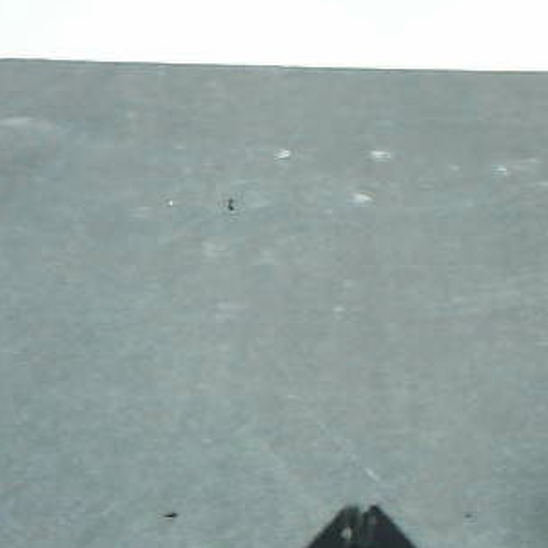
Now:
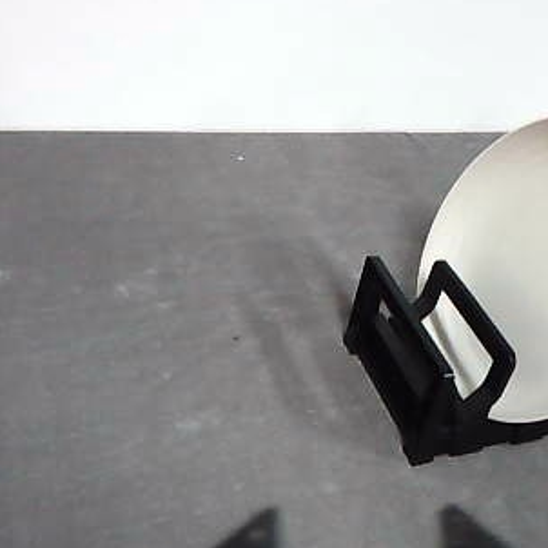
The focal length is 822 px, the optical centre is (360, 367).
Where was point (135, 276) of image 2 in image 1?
[515, 163]
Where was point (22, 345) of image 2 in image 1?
[399, 200]
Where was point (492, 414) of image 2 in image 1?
out of view
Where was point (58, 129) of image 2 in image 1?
[441, 68]
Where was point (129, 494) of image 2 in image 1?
[511, 318]
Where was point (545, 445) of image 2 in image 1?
out of view
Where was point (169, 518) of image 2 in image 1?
out of view
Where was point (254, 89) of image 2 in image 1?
out of view
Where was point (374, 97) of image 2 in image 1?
out of view
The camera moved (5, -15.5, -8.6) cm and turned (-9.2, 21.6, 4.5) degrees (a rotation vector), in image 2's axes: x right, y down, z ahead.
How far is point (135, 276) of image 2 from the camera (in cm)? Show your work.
Match in image 1: (515, 163)
Lens distortion: small
With the camera's turn undone = (515, 163) rotated by (9.2, -21.6, -4.5) degrees = (178, 13)
Parallax in y = 13 - 276 = -263 px
Pixels from centre = 13 - 367 = -354 px
Depth = (focal length · move down - pixels from centre · move ahead) / parallax = (822 · (-15.5) - (-354) · (-8.6)) / (-263) = (-12741 - 3044.4) / (-263) = -15785.4 / (-263) = 60.0 cm
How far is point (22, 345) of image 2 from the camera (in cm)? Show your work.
Match in image 1: (399, 200)
Lens distortion: small
With the camera's turn undone = (399, 200) rotated by (9.2, -21.6, -4.5) degrees = (51, 51)
Parallax in y = 51 - 345 = -294 px
Pixels from centre = 51 - 367 = -316 px
Depth = (focal length · move down - pixels from centre · move ahead) / parallax = (822 · (-15.5) - (-316) · (-8.6)) / (-294) = (-12741 - 2717.6) / (-294) = -15458.6 / (-294) = 52.6 cm
